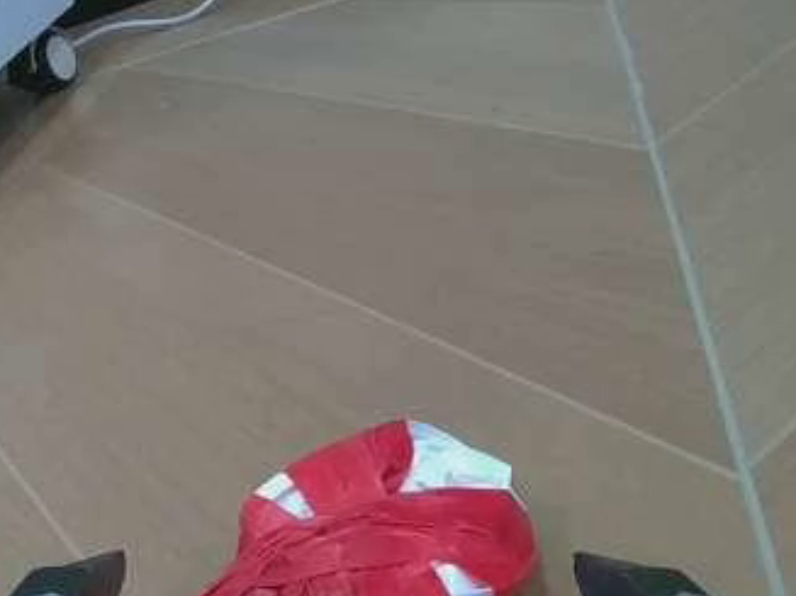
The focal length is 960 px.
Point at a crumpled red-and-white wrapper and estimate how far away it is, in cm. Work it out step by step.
Pixel: (366, 550)
Edges: (239, 541), (534, 534)
Apparent span = sqrt((534 - 239)^2 + (541 - 534)^2) = 295 px
Actual span ≈ 7.3 cm
Distance from the camera = focal length * actual span / apparent span = 960 * 7.3 / 295 = 23.8 cm
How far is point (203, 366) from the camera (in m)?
0.382
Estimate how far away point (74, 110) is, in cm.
77.2
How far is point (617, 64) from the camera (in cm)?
48.6
